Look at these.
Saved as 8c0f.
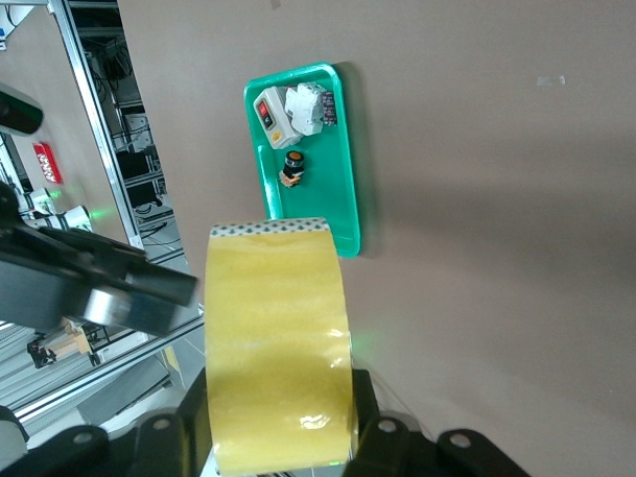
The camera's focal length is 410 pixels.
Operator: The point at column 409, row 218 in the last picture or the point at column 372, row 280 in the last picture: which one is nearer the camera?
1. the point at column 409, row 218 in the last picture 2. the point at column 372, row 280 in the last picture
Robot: 1
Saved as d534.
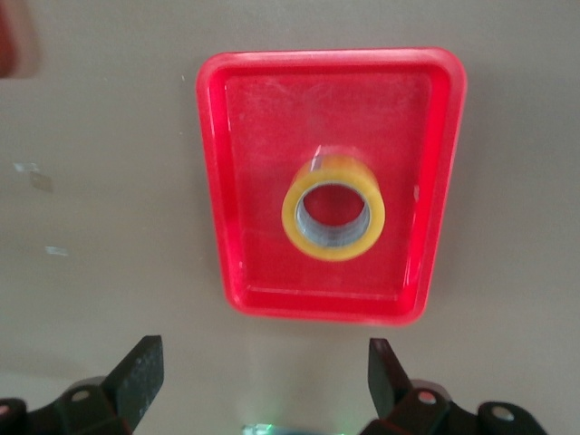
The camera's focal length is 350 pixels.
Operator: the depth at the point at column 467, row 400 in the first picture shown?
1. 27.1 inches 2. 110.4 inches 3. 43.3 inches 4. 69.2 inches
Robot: 1
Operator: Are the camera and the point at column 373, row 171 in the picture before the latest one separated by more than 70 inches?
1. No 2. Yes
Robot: 1
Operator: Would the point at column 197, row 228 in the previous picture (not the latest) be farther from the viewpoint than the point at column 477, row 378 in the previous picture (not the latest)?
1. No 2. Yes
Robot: 2
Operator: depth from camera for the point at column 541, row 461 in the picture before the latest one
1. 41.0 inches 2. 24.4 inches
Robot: 2
